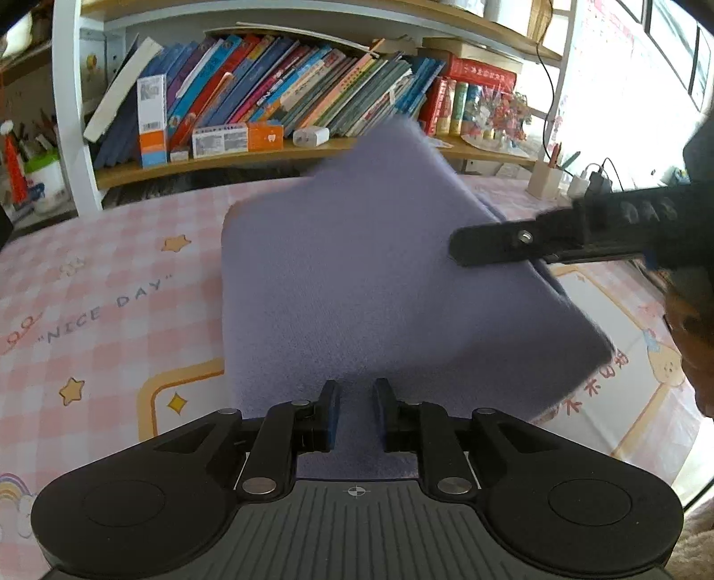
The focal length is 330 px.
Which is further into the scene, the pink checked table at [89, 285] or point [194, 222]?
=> point [194, 222]
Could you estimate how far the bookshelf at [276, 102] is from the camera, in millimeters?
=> 469 millimeters
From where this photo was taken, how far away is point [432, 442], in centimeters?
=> 7.6 centimeters
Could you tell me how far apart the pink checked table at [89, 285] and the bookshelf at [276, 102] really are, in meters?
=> 0.408 meters
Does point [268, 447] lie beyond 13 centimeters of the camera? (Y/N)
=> N
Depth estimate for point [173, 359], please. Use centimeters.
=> 21.3 centimeters
